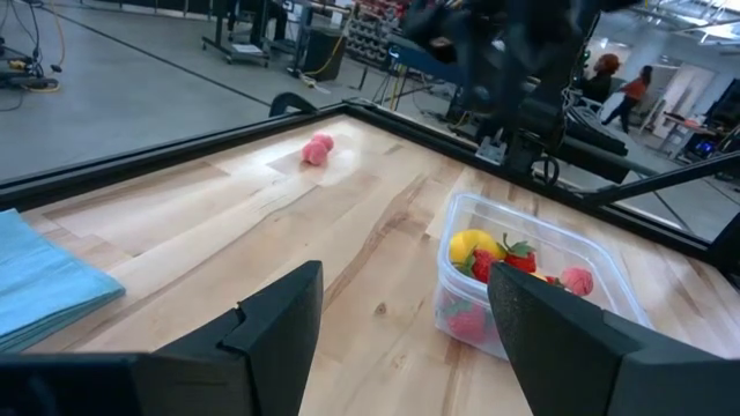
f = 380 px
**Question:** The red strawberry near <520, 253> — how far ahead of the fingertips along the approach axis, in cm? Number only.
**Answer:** 22.3

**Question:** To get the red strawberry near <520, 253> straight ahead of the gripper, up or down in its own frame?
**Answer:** down

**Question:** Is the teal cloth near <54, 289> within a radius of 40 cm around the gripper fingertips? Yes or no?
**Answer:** yes

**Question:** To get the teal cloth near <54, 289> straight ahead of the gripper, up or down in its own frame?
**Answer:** down

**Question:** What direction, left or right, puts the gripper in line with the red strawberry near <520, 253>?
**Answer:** right

